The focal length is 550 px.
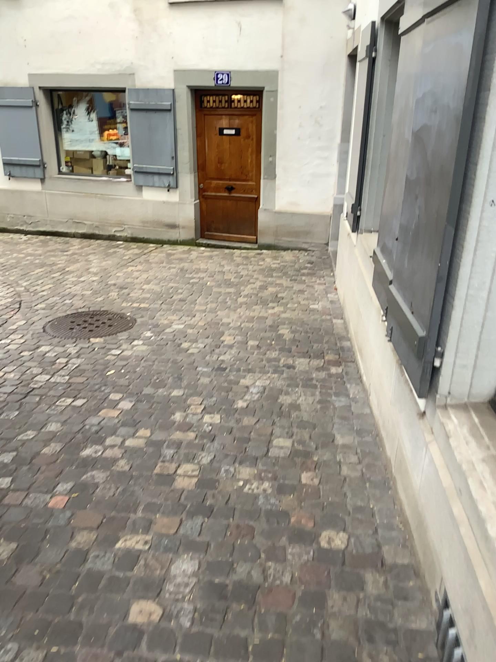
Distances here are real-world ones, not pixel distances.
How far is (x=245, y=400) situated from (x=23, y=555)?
1484 mm

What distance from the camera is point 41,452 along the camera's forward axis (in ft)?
8.63

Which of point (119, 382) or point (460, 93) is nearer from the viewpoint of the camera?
point (460, 93)

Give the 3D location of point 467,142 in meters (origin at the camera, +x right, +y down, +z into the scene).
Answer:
(0.63, -0.52, 1.57)

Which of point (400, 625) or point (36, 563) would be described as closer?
point (400, 625)

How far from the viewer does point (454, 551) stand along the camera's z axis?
1467 millimetres

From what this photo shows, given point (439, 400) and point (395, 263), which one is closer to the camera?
point (439, 400)

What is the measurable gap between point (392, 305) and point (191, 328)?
7.55 ft

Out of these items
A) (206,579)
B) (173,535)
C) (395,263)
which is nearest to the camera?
(206,579)

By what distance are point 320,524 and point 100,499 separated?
91 cm

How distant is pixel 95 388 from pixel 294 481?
1527 millimetres

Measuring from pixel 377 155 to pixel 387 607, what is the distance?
10.5 feet

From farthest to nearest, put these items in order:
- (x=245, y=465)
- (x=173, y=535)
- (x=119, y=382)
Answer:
(x=119, y=382), (x=245, y=465), (x=173, y=535)

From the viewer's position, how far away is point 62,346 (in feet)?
13.2

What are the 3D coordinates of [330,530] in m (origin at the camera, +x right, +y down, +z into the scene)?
(0.31, 0.77, 2.06)

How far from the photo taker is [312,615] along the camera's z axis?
1.68 metres

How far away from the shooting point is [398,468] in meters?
2.23

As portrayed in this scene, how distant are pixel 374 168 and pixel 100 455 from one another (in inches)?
113

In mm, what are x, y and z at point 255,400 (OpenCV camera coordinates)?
(51, 443, 3160)

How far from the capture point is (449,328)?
1742 millimetres

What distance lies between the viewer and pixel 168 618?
5.53 feet

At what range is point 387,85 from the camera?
376 centimetres

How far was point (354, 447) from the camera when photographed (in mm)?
2645
